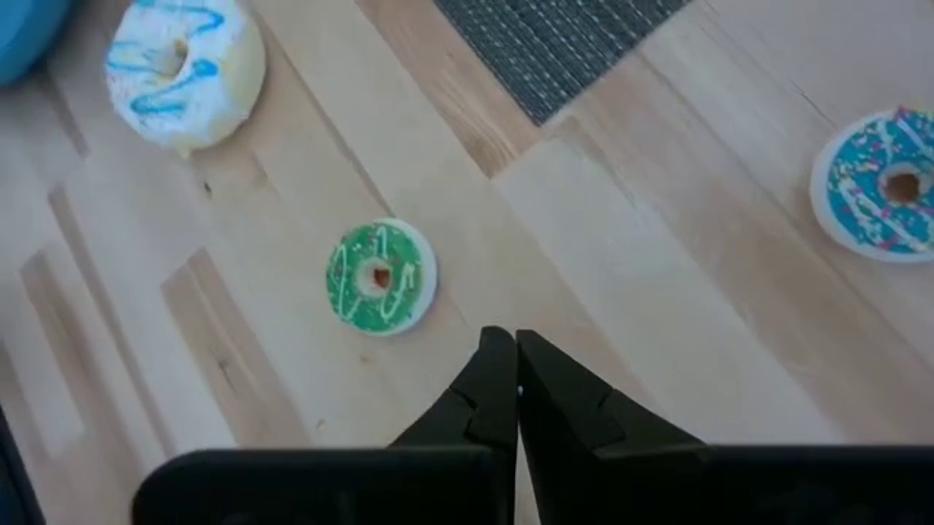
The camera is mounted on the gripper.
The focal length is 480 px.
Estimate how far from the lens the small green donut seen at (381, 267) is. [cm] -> 19.5 cm
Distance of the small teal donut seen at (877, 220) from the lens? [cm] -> 14.4 cm
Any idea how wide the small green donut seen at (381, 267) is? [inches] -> 1.8 in
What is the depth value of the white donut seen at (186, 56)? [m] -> 0.234 m
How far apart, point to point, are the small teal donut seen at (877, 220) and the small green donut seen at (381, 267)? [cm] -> 17.0 cm
